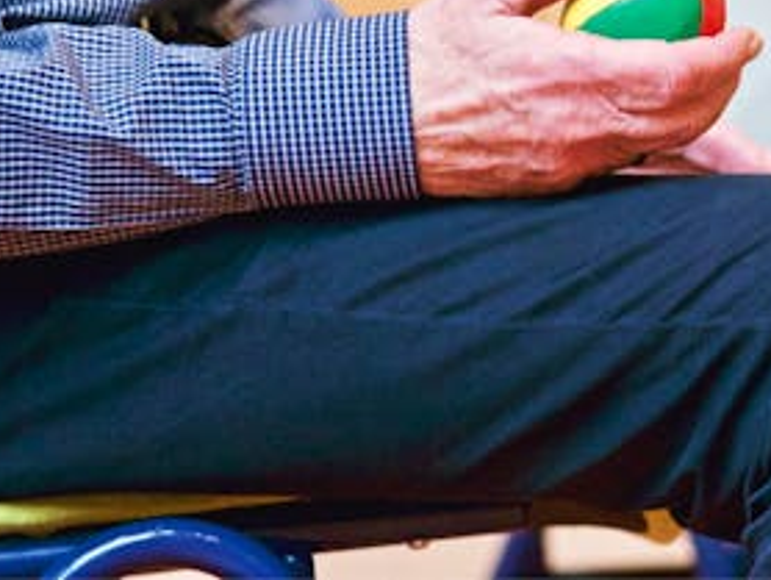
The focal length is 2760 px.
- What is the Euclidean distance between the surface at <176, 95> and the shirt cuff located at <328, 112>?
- 0.2 feet.
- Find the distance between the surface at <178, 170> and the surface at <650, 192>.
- 0.7 feet.
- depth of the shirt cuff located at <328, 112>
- 4.1 feet.
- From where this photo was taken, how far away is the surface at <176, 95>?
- 4.1 feet.
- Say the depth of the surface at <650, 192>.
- 4.2 feet.
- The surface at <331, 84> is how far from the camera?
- 4.1 feet.
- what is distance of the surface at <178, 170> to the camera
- 4.1 feet.
